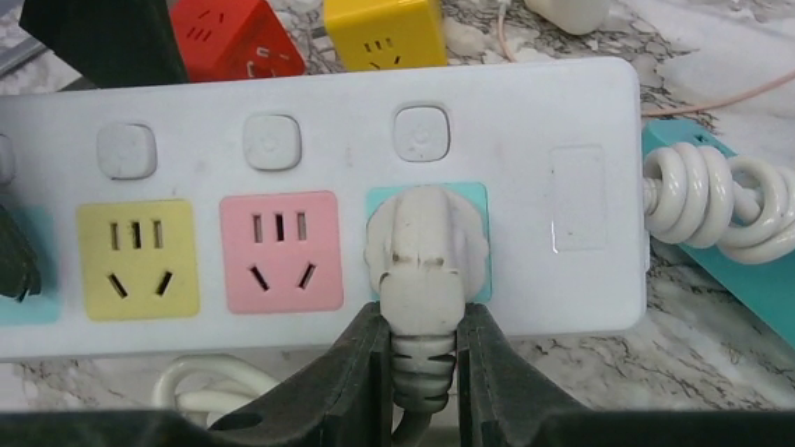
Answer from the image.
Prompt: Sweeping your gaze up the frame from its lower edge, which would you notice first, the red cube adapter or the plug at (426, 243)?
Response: the plug

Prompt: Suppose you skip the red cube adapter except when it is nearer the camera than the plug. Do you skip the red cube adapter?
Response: yes

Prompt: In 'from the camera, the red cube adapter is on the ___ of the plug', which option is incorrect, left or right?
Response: right

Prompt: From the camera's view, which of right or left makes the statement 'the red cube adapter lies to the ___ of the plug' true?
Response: left

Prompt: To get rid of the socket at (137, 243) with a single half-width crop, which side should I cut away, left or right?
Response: left

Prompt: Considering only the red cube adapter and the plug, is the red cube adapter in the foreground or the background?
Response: the background

